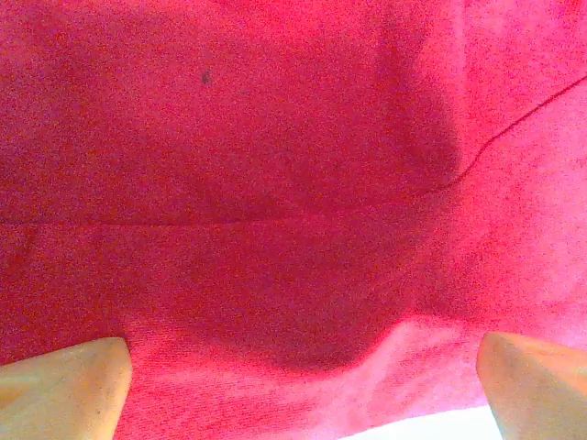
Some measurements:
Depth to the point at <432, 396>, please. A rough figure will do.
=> 12cm
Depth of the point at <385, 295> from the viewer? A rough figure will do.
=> 11cm
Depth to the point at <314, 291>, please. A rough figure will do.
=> 10cm
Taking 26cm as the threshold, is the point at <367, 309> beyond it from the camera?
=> Nope
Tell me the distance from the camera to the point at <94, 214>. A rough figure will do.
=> 9cm
